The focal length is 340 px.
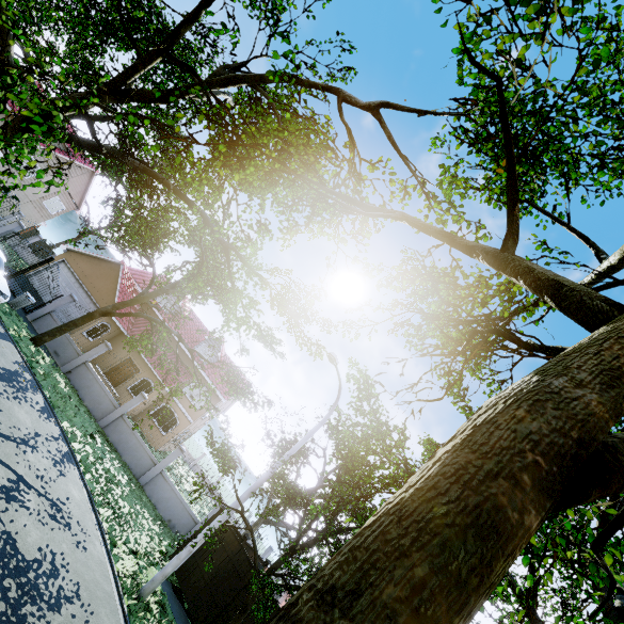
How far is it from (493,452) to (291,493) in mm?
10982

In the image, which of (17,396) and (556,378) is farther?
(17,396)

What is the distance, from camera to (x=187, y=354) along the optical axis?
30578 millimetres

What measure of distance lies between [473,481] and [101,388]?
21981mm

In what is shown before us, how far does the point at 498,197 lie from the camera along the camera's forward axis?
8.50 m

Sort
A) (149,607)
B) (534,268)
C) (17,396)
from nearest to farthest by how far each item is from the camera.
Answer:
(534,268)
(149,607)
(17,396)

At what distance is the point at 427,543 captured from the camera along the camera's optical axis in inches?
47.3

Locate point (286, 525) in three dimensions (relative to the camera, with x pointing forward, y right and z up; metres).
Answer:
(36.28, -2.57, -22.01)

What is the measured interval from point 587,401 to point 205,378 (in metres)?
30.7

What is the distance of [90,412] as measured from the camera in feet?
61.7

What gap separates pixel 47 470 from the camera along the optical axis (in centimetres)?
1037

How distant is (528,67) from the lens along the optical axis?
399 centimetres

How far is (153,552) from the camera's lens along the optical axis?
13.4 metres

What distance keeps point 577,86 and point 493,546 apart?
4457 millimetres

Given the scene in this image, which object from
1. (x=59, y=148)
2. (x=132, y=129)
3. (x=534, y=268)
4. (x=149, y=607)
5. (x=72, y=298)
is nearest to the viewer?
(x=534, y=268)

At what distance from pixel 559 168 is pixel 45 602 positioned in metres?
13.6

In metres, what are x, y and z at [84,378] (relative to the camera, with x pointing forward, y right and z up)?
(19.33, -12.43, -3.58)

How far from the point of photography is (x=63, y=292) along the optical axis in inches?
976

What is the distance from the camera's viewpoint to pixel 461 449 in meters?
1.46

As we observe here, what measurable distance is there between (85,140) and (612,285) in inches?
463

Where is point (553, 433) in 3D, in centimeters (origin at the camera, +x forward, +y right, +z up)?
(145, 104, -52)

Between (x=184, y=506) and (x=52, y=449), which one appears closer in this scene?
(x=52, y=449)

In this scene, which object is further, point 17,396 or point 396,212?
point 17,396
